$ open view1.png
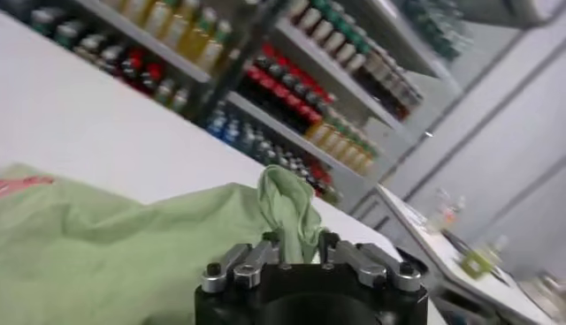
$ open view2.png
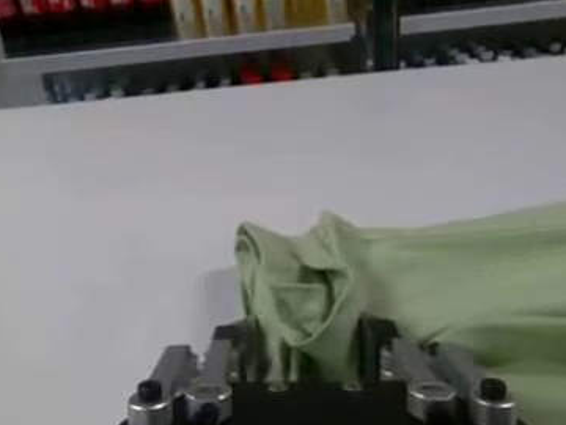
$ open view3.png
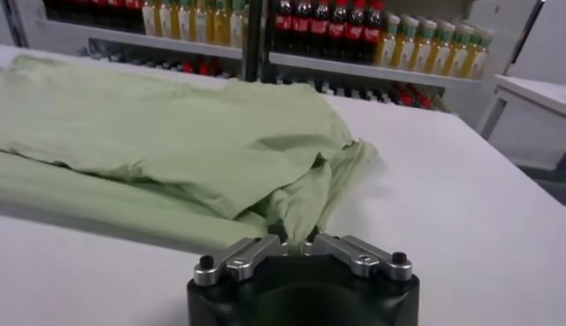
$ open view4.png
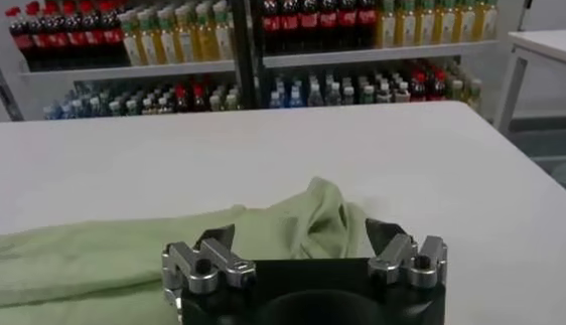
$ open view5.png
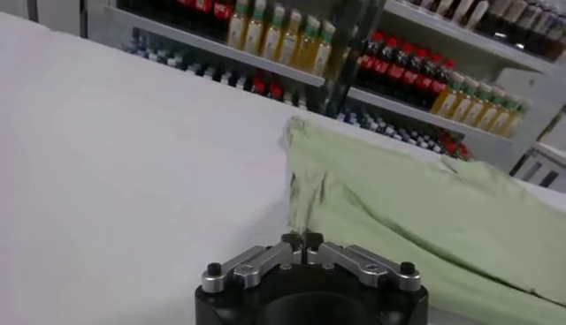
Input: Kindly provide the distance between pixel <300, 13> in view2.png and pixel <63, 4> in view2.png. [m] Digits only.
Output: 0.54
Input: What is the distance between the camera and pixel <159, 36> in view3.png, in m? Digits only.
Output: 1.21
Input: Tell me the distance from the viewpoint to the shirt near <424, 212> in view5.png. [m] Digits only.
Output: 0.39
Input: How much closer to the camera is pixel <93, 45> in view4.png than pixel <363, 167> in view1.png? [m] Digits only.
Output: 0.31
